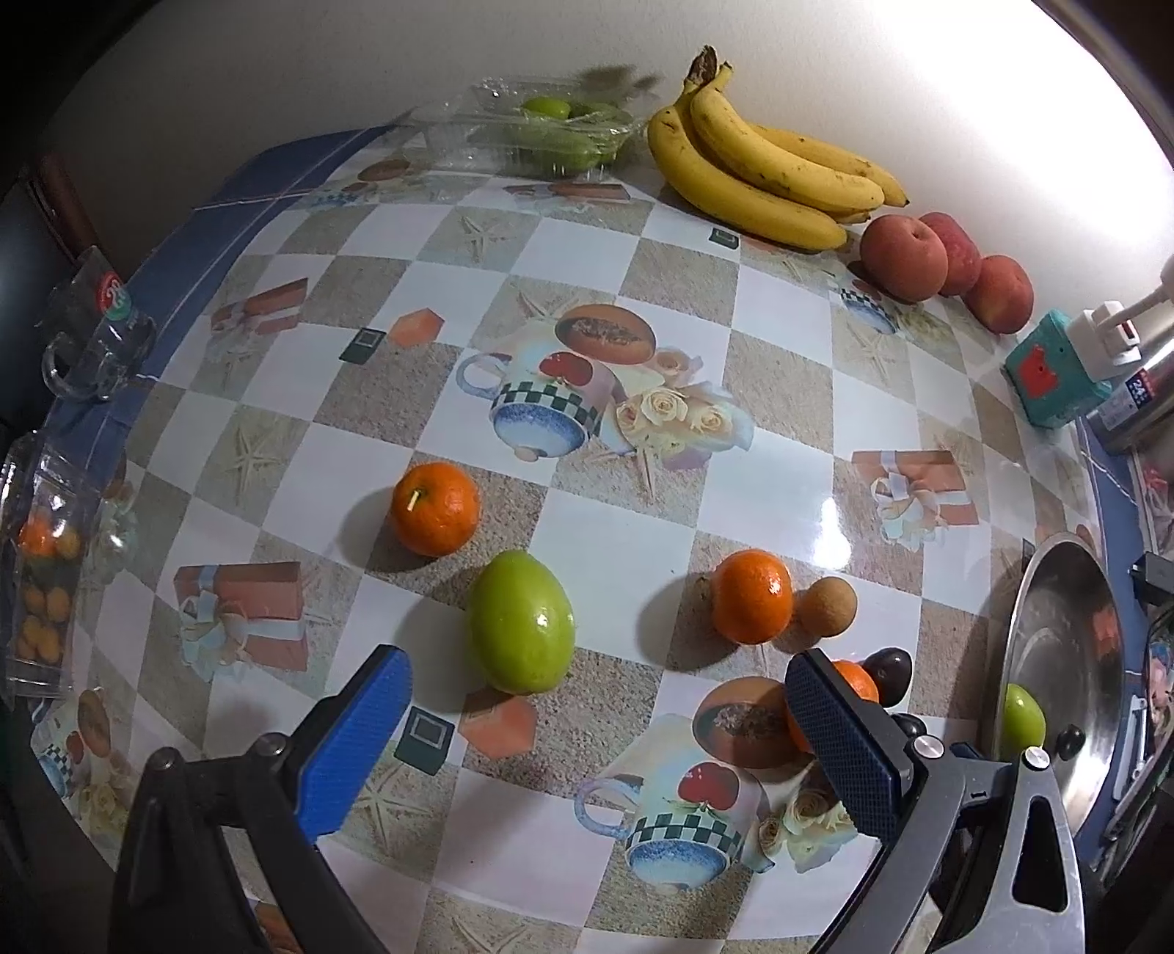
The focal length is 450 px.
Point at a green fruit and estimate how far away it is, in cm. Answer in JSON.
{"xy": [519, 610], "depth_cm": 14.4}
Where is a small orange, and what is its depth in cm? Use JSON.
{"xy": [434, 514], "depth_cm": 15.9}
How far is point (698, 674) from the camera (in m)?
0.174
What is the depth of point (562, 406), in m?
0.209
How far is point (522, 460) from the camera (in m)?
0.200
